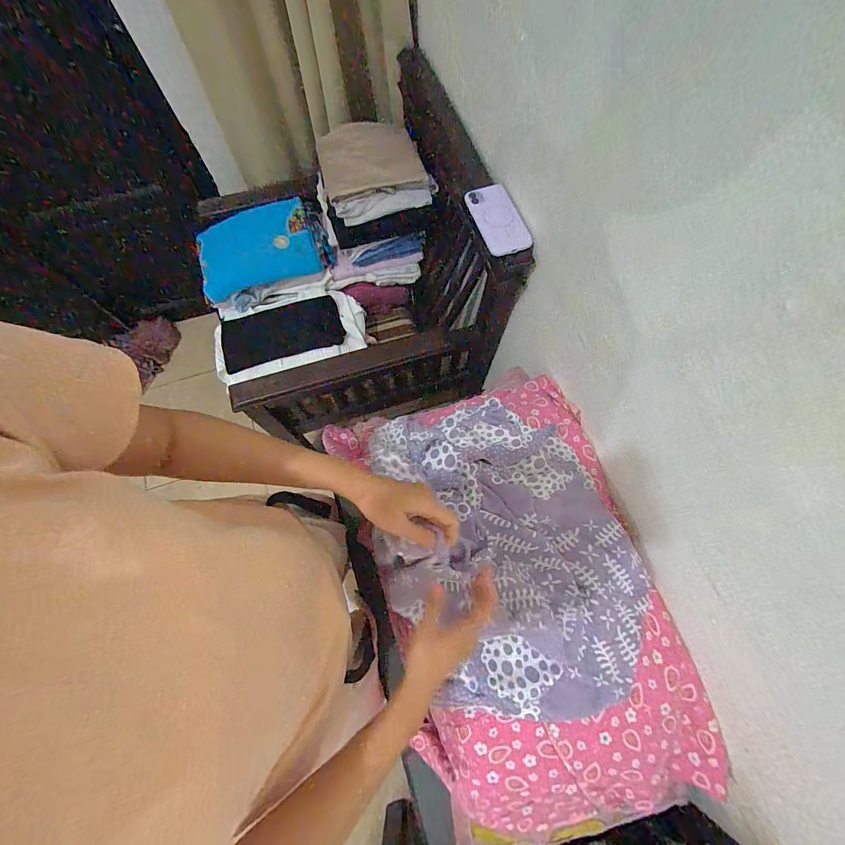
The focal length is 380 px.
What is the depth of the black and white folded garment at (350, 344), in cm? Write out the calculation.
Edges: (214, 358), (364, 313)
Real size ≈ 40.4 cm
Size in the image = √((364 − 214)² + (358 − 313)²) = 157 px
Depth = focal length × real size / size in the image = 380 × 40.4 / 157 = 97.8 cm
